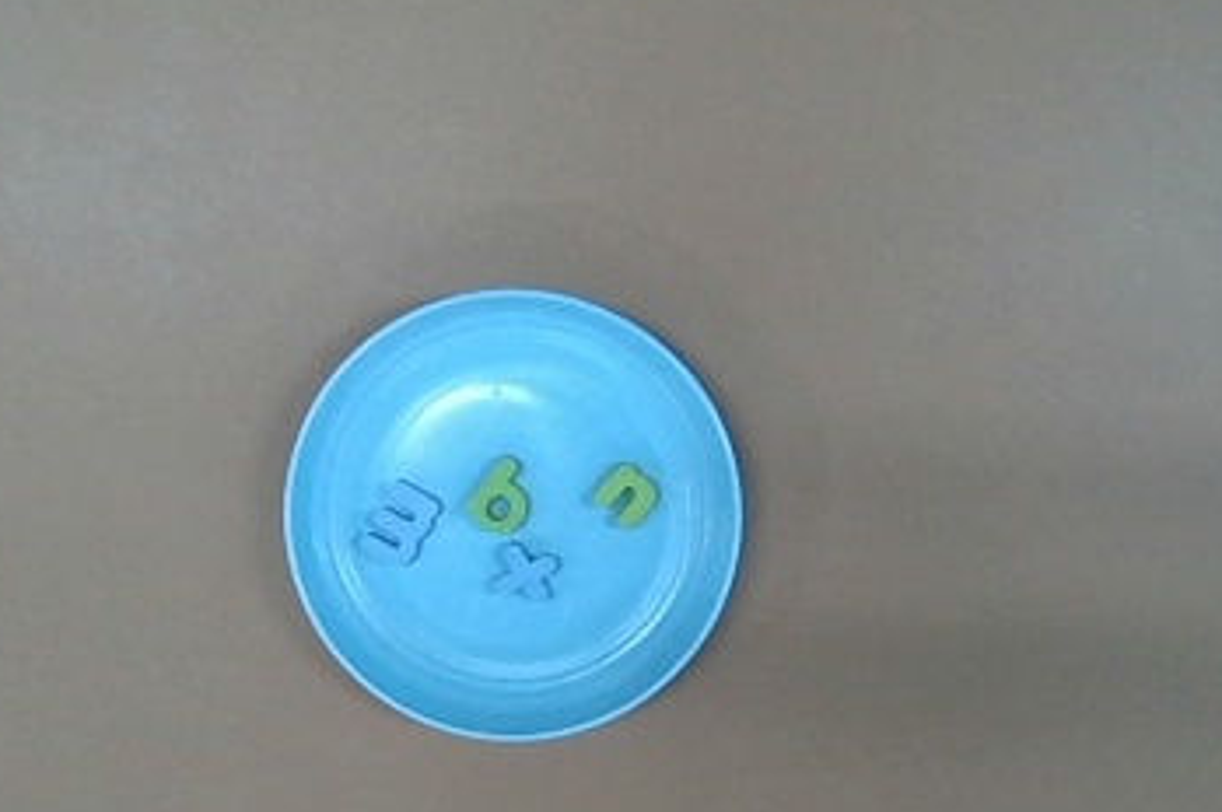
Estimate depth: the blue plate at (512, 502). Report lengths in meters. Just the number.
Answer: 0.609
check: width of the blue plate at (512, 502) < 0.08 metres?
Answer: no
